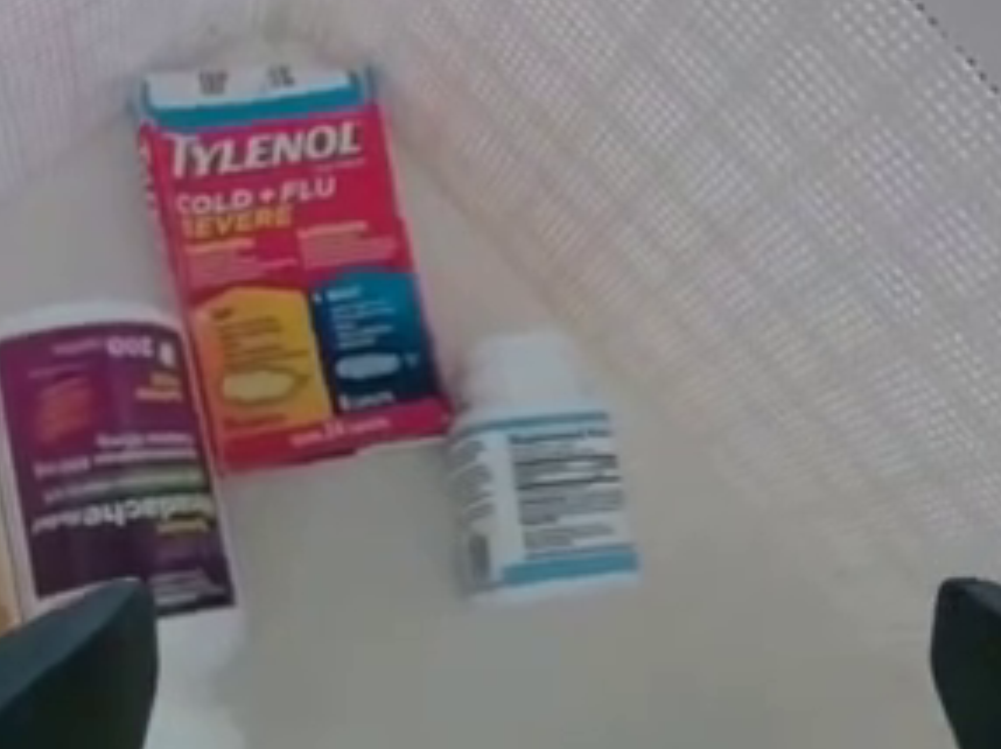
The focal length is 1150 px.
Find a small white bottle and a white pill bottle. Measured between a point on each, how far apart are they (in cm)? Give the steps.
Small white bottle: pixel (533, 460), depth ≈ 36.4 cm
White pill bottle: pixel (75, 372), depth ≈ 30.0 cm
Gap across the image ≈ 12.6 cm
Depth gap = 36.4 - 30.0 = 6.4 cm
Straight-line distance = √(gap across the image² + depth gap²) = √(12.6² + 6.4²) = 14.1 cm
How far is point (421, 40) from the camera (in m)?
0.356
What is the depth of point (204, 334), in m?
0.353
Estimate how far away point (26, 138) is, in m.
0.337
